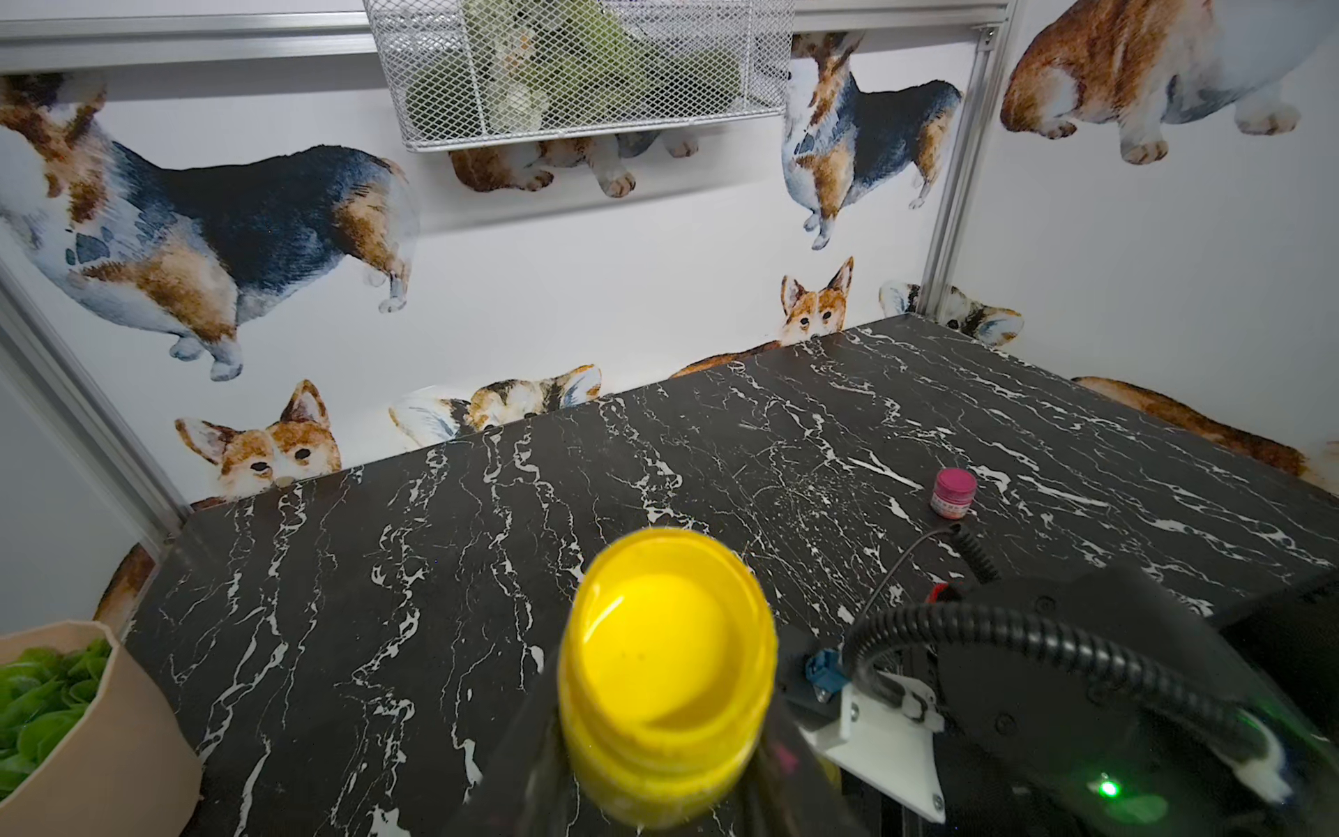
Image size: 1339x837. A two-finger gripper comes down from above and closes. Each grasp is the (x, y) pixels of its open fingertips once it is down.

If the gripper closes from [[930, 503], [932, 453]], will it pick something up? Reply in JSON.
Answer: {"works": false, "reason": "slips"}

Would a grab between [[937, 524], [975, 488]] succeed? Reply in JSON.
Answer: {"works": true}

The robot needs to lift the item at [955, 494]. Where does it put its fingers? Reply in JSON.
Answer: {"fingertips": [[919, 490], [981, 513]]}

